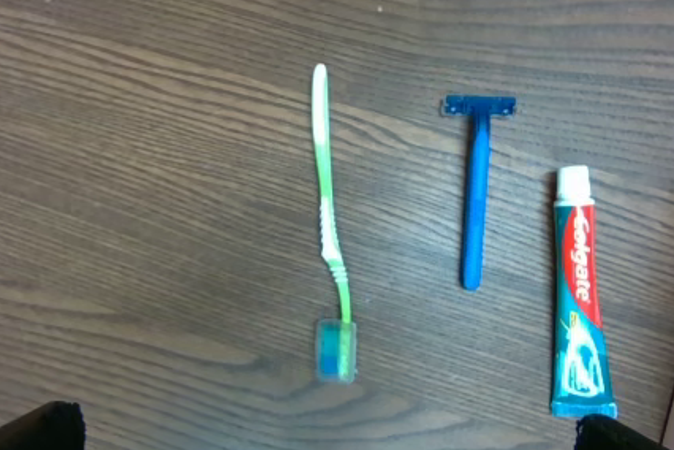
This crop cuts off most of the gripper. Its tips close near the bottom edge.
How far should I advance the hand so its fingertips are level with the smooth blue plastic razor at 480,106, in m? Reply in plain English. The forward distance from the fingertips along the tool axis to the smooth blue plastic razor at 480,106 is 0.235 m.
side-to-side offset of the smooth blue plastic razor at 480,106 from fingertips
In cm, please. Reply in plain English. Centering the tool tip on the smooth blue plastic razor at 480,106 calls for a sideways translation of 9.0 cm to the right.
